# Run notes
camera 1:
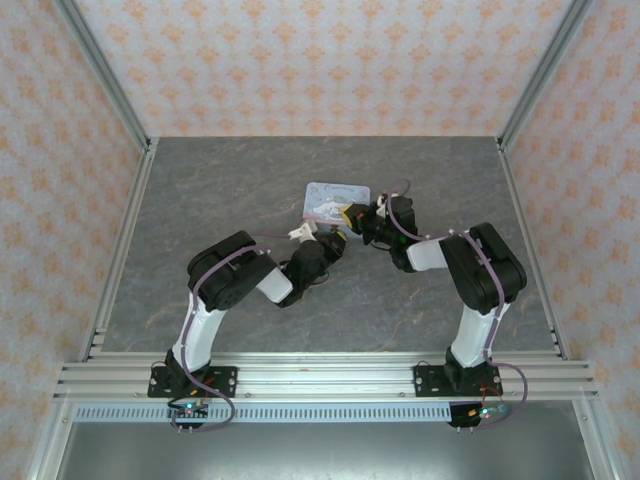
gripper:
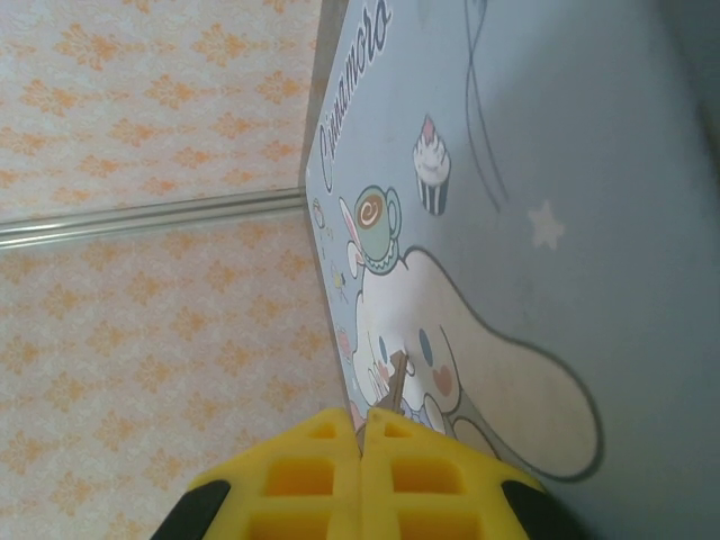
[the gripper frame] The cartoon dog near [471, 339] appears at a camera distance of 93 mm.
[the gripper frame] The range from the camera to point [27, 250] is 705 mm.
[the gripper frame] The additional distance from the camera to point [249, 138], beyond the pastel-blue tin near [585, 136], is 567 mm.
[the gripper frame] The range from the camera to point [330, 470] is 70 mm.
